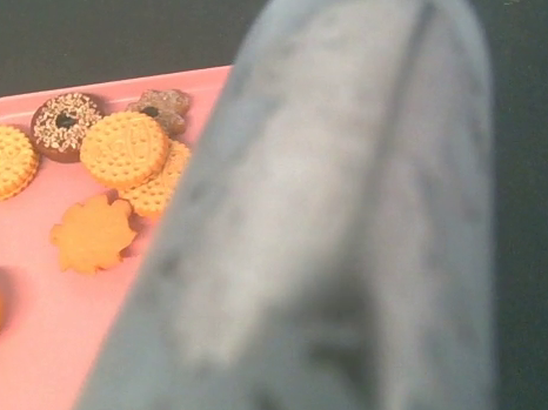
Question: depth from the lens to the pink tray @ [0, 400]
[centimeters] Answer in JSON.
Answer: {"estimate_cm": 22.8}

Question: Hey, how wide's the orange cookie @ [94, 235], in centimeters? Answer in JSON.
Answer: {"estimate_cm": 3.6}

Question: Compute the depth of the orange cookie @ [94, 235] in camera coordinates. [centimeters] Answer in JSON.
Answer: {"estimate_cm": 25.9}

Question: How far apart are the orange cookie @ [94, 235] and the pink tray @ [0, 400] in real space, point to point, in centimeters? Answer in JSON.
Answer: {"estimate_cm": 8.4}

